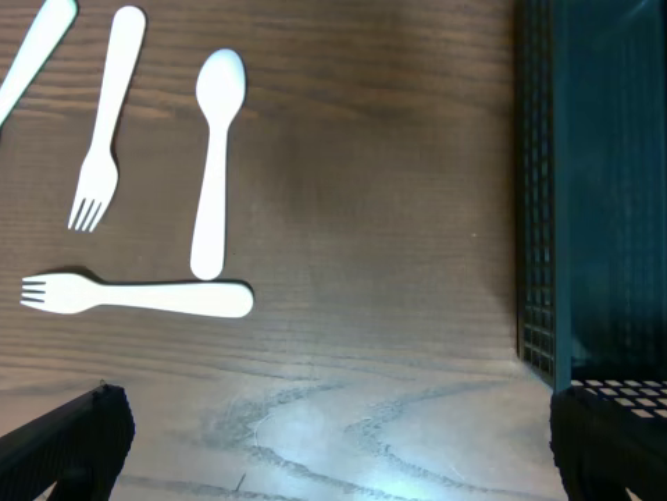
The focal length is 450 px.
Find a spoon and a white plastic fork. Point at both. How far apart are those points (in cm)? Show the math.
Spoon: pixel (221, 85), depth ~ 31.2 cm
White plastic fork: pixel (57, 292), depth ~ 30.6 cm
Offset across the image ~ 18.1 cm
Depth offset = 31.2 - 30.6 = 0.6 cm
Straight-line distance = sqrt(offset across the image**2 + depth offset**2) = sqrt(18.1**2 + 0.6**2) = 18.1 cm
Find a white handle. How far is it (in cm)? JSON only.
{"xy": [17, 75], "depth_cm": 31.4}
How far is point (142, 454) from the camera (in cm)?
30.3
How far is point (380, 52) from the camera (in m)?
0.315
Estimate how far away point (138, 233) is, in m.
0.310
